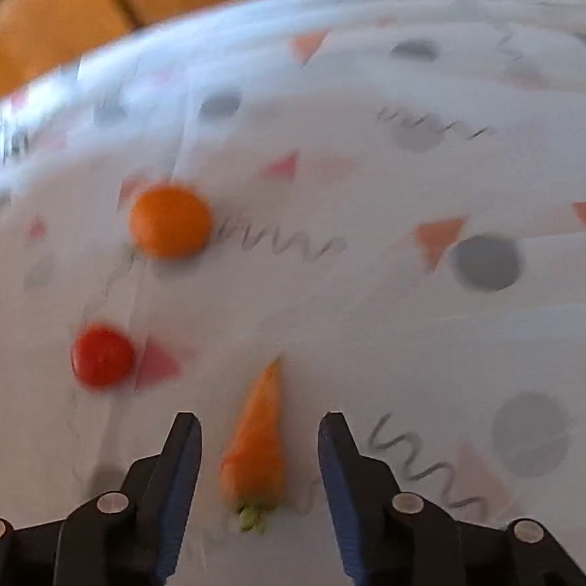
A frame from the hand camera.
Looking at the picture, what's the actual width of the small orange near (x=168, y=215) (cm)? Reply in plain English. Close to 4.0 cm.
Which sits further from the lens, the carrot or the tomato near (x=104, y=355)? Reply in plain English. That's the tomato.
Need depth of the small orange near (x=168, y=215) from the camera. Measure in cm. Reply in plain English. Estimated at 18.3 cm.
